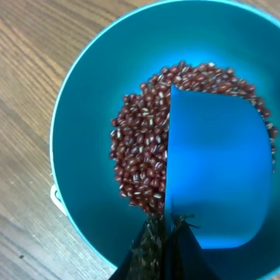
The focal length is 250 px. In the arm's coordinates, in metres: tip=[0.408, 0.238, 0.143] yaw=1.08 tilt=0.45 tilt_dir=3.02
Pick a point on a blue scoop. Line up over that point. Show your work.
Blue scoop: pixel (221, 171)
Going straight down, the gripper lands at: (199, 172)
Offset right in the picture ≈ 0.019 m
Offset up in the picture ≈ 0.022 m
Picture right, in the arm's axes = (cos(yaw), sin(yaw)) = (cos(1.08), sin(1.08)) = (0.471, 0.882)
Picture up, in the arm's axes = (-sin(yaw), cos(yaw)) = (-0.882, 0.471)
Move = offset right * picture right + offset up * picture up = 0.019 * (0.471, 0.882) + 0.022 * (-0.882, 0.471) = (-0.010, 0.027) m
Goal = tip + move = (0.408, 0.238) + (-0.010, 0.027) = (0.398, 0.265) m
Length of the move = sqrt((-0.010)^2 + 0.027^2) = 0.029 m
Lined up already (within 0.02 m)? 0.029 >= 0.02, so no
